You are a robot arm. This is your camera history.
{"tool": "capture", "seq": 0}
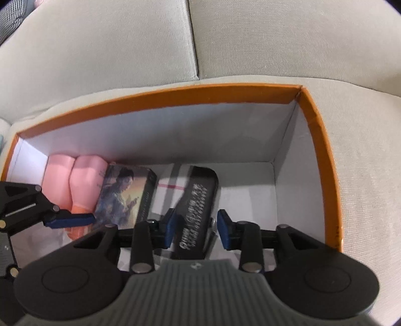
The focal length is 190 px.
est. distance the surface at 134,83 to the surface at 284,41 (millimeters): 294
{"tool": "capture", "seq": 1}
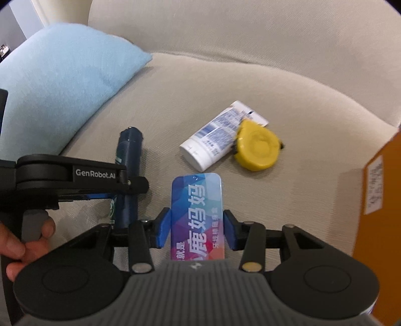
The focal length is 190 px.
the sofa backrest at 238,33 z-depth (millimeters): 321
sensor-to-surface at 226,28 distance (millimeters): 325
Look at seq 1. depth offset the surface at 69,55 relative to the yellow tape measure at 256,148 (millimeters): 48
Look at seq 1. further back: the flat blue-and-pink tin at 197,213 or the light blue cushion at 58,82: light blue cushion
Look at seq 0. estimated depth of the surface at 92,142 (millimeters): 168
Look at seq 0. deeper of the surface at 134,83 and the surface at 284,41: surface at 134,83
